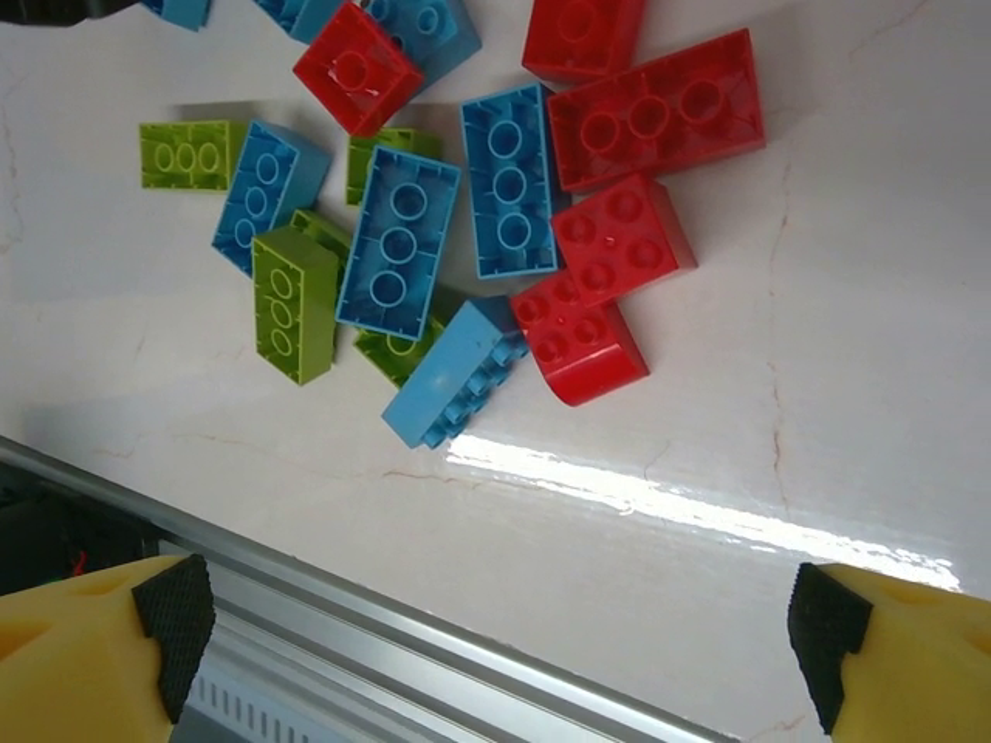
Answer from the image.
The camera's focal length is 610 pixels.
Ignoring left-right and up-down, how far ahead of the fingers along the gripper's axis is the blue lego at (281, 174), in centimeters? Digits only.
20.4
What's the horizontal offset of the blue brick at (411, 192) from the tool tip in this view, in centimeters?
3.2 left
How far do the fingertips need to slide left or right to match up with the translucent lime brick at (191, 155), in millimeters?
151 left
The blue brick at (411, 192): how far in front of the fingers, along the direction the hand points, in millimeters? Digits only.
155
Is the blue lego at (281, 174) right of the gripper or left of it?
left
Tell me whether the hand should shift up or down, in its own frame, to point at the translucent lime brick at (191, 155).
up
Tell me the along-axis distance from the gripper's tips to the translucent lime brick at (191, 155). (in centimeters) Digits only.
24.1
